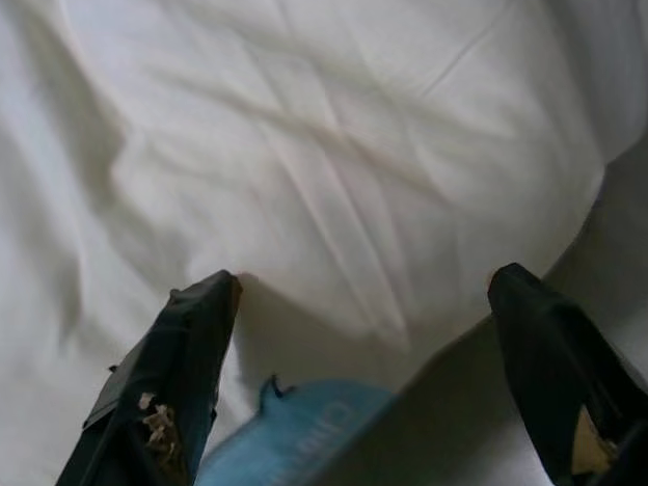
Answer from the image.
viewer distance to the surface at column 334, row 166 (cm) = 11.9
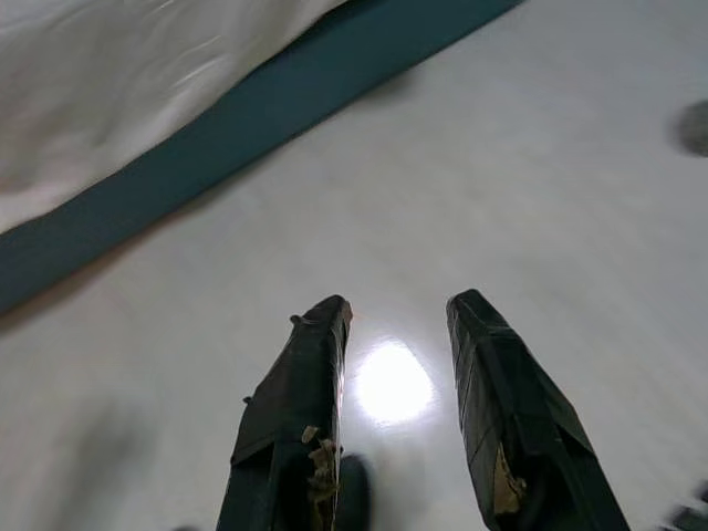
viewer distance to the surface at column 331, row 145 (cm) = 88.3
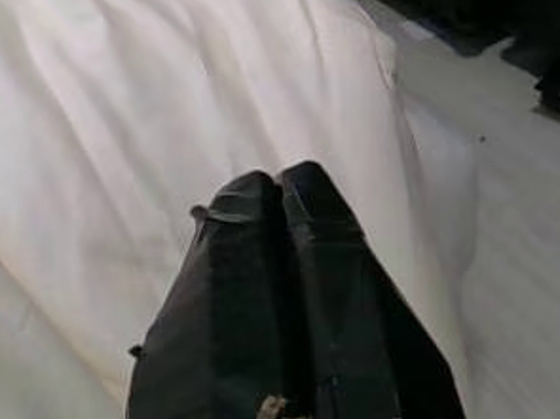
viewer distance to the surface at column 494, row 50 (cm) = 99.4
